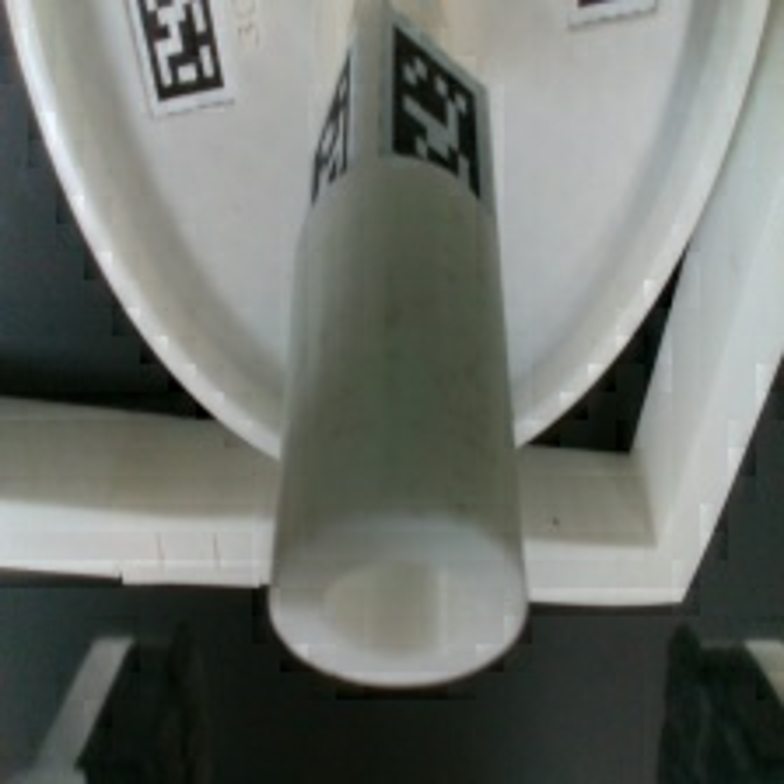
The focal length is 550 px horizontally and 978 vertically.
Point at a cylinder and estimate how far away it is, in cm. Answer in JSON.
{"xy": [404, 421], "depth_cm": 8.0}
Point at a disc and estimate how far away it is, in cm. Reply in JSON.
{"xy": [124, 229], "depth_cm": 17.3}
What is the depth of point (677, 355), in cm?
20.1
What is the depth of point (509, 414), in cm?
9.4
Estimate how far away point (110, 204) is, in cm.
17.0
